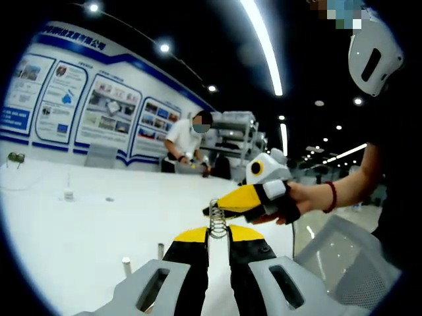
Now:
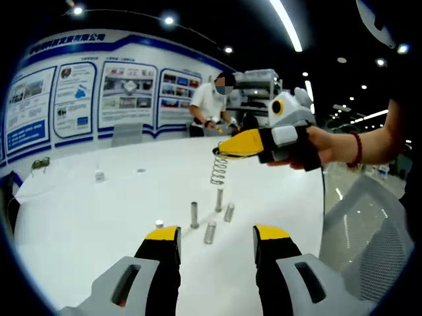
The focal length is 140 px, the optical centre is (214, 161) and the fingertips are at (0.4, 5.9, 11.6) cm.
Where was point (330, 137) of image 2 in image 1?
[307, 190]
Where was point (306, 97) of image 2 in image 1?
[282, 156]
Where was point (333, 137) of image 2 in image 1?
[310, 190]
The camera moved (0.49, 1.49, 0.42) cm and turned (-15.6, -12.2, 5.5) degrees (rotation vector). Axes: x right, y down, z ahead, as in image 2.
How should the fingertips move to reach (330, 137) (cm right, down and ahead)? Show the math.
In image 1: (307, 190)
Lens distortion: too large to triangulate
Depth ~ 17.5 cm
Right of the camera ~ 19.7 cm
Down from the camera ~ -4.1 cm
Offset = (right, down, depth) - fingertips = (19.7, -4.1, 17.5) - (0.4, 5.9, 11.6) = (19.3, -10.0, 5.9) cm
Would closing now pinch that exact spot? no
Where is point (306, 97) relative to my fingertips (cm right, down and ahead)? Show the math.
In image 1: (282, 156)
Lens distortion: too large to triangulate
Depth ~ 18.0 cm
Right of the camera ~ 15.5 cm
Down from the camera ~ -10.8 cm
Offset = (right, down, depth) - fingertips = (15.5, -10.8, 18.0) - (0.4, 5.9, 11.6) = (15.1, -16.7, 6.4) cm
Would closing now pinch that exact spot? no
